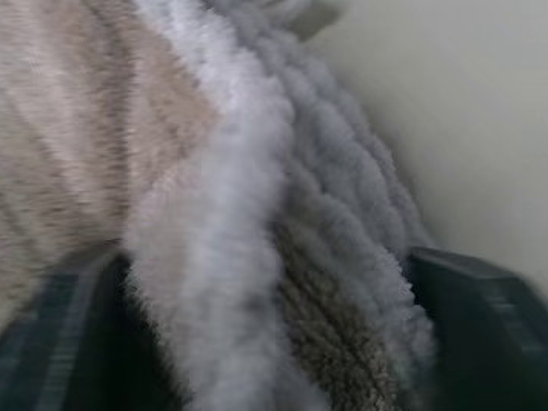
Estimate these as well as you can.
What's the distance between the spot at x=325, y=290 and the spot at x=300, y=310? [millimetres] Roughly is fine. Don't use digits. Five millimetres.
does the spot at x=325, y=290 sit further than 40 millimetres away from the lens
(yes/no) Yes.
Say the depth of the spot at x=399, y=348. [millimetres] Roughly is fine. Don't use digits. Eighty-eight millimetres.
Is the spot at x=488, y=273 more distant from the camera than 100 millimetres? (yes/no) No.
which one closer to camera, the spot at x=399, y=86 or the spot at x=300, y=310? The spot at x=300, y=310.
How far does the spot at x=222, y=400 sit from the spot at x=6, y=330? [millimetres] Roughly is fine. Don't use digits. Twenty-six millimetres.
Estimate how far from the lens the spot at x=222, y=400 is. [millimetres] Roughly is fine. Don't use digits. Sixty-eight millimetres.
